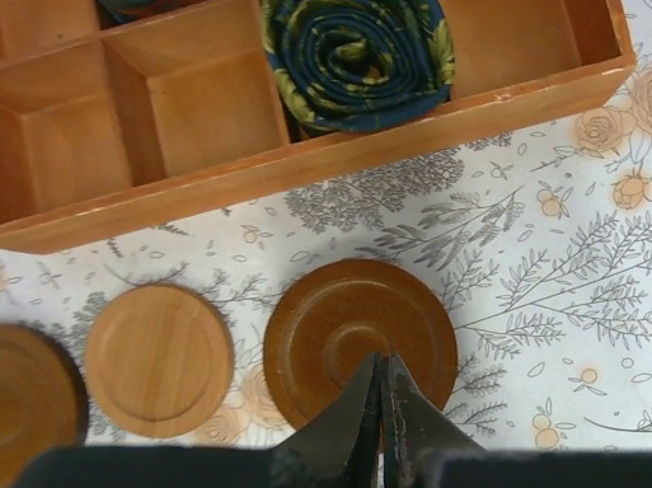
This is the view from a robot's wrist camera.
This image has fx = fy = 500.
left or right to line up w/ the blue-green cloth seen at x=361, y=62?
left
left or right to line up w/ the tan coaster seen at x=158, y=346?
left
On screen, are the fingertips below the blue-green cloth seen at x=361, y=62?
yes
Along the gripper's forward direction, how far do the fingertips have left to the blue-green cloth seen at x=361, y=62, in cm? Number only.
17.7
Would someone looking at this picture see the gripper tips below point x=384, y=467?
no
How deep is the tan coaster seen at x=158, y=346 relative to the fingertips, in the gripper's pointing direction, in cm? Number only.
8.5
